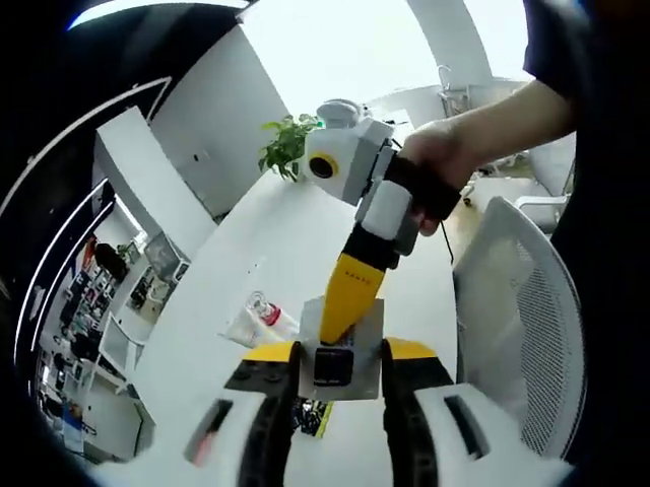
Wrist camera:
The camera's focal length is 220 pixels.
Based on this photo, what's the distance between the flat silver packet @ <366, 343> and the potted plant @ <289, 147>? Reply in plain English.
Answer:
Taking depth into account, the flat silver packet @ <366, 343> and the potted plant @ <289, 147> are 98.4 centimeters apart.
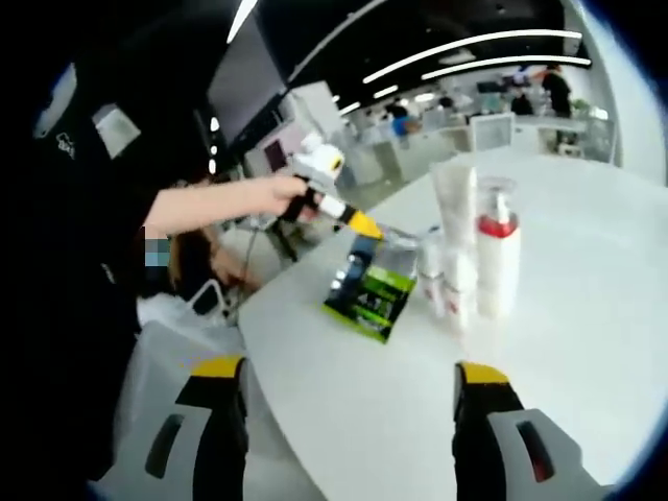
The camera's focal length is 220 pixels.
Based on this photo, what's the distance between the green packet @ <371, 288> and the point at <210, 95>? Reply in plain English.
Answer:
Taking depth into account, the green packet @ <371, 288> and the point at <210, 95> are 111.7 centimeters apart.
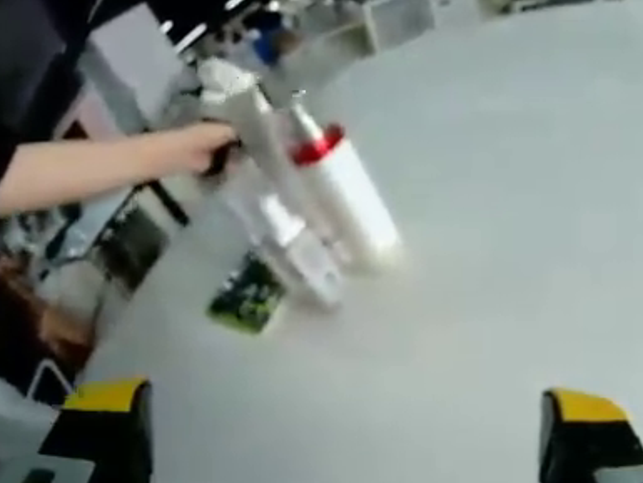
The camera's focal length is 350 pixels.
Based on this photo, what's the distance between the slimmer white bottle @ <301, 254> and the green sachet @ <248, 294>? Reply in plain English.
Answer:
Taking depth into account, the slimmer white bottle @ <301, 254> and the green sachet @ <248, 294> are 14.0 centimeters apart.
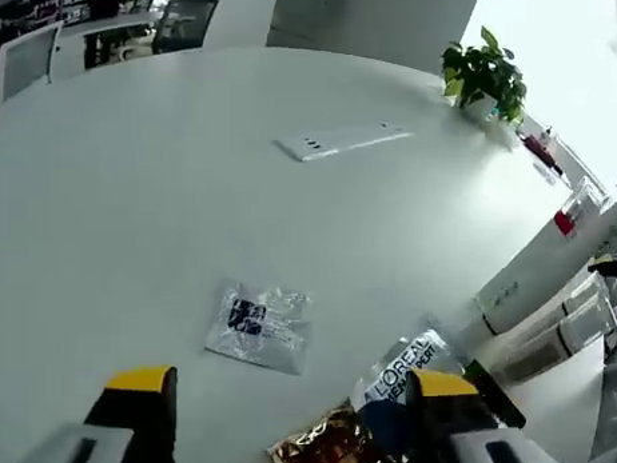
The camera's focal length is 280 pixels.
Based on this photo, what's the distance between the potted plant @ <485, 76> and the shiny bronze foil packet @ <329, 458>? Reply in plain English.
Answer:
Taking depth into account, the potted plant @ <485, 76> and the shiny bronze foil packet @ <329, 458> are 104.3 centimeters apart.
